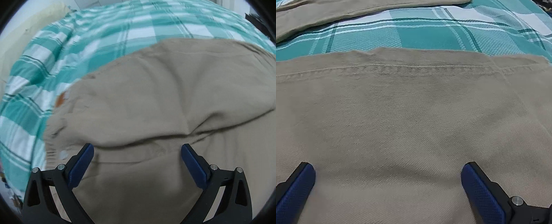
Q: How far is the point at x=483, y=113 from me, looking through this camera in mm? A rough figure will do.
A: 131 mm
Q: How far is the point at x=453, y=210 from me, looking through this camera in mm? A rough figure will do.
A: 89 mm
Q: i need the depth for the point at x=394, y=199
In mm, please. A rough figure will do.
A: 90 mm
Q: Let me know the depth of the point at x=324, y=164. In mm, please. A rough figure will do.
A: 97 mm
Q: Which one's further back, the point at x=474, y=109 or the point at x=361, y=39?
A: the point at x=361, y=39
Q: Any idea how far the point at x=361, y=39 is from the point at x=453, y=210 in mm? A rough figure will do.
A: 189 mm
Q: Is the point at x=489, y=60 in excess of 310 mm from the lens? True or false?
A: false
